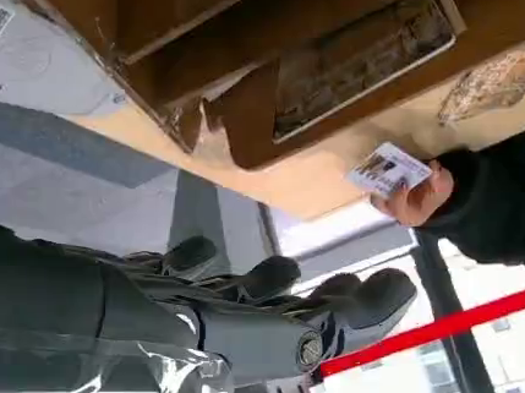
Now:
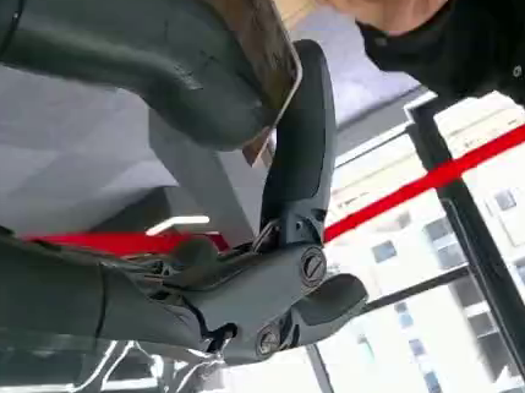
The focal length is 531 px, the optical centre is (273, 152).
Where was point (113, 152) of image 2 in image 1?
[119, 239]
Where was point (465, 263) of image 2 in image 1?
out of view
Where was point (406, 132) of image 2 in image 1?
[409, 250]
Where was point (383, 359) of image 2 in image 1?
out of view
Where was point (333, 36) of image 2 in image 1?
hidden
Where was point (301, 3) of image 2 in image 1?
[351, 193]
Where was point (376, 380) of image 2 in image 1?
out of view
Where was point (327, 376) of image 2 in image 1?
out of view
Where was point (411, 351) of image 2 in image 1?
out of view
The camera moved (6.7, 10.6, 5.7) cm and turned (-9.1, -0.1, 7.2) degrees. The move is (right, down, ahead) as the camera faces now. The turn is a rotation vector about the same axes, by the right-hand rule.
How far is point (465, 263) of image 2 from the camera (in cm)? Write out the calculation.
Same point in image 1: out of view, so can't triangulate
Depth by eye: about 341.3 cm
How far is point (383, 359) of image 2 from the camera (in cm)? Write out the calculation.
Same point in image 1: out of view, so can't triangulate
Depth by eye: about 362.1 cm
